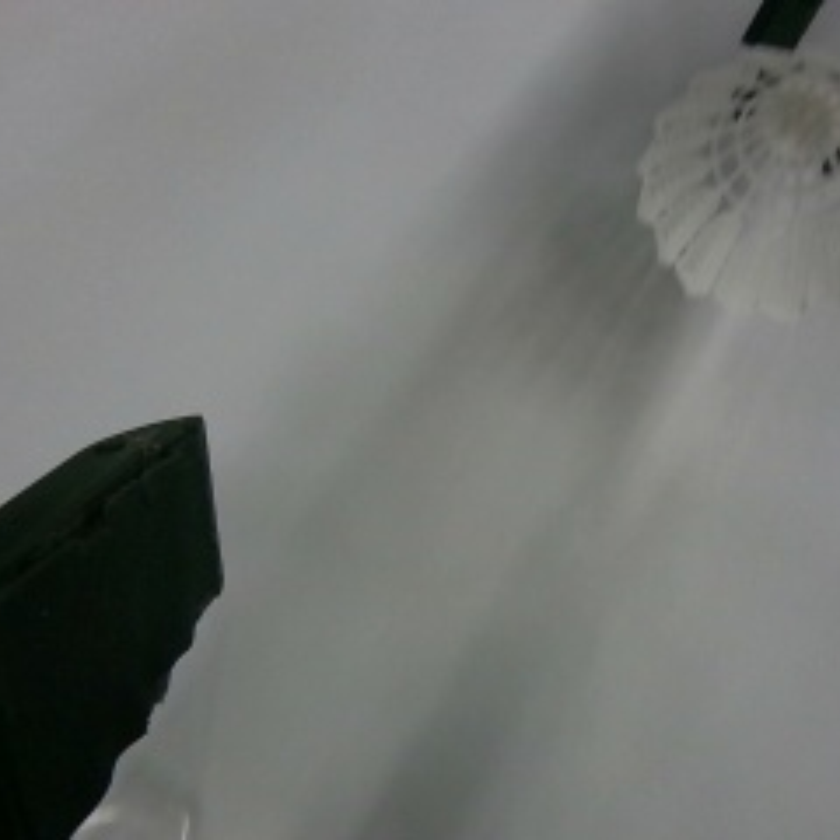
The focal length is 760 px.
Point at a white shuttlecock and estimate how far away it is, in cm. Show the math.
Location: (782, 162)
Endpoints: (757, 308), (810, 58)
Span in the image = sqrt((810 - 757)^2 + (308 - 58)^2) = 256 px
Physical span ≈ 5.7 cm
Depth = focal length * physical span / span in the image = 760 * 5.7 / 256 = 16.9 cm
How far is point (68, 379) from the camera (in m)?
0.25
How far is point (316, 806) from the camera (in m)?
0.20
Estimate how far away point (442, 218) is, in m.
0.28
